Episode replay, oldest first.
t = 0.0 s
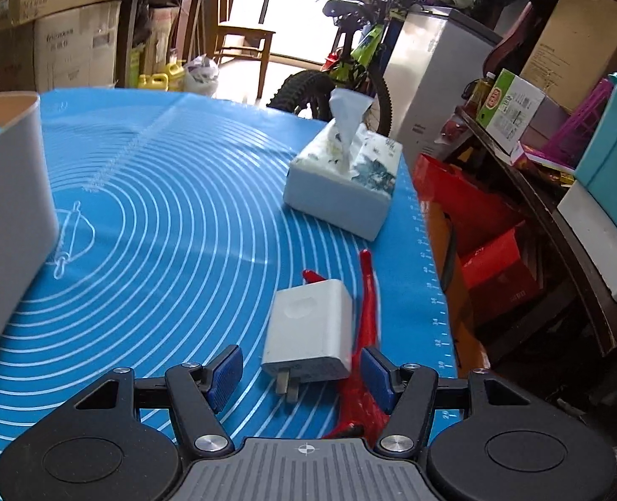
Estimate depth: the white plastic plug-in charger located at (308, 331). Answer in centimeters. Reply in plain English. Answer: It's about 15.7 cm away.
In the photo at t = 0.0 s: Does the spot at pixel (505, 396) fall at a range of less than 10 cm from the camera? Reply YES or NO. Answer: YES
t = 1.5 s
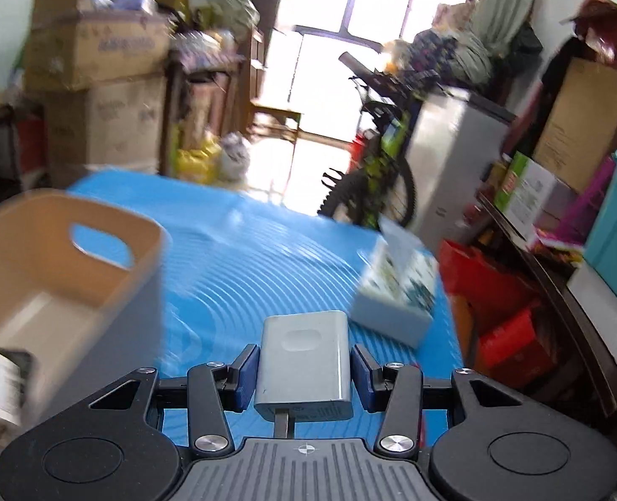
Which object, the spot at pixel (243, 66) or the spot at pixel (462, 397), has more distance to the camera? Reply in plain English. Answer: The spot at pixel (243, 66), it's more distant.
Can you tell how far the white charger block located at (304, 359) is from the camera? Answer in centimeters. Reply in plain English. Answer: Maybe 11.5 cm.
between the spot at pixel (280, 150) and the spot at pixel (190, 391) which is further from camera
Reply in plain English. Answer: That would be the spot at pixel (280, 150).
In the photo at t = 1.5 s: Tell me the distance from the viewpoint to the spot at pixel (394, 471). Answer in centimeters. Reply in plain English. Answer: 4.6 cm.
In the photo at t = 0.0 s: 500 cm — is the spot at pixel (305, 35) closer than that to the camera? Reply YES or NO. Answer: YES
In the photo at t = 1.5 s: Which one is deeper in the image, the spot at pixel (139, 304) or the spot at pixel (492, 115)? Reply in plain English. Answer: The farther one is the spot at pixel (492, 115).
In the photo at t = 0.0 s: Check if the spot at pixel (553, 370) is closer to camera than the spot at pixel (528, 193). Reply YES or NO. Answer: YES
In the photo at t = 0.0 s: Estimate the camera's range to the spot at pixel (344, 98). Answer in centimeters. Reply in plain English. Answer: 24.4 cm.
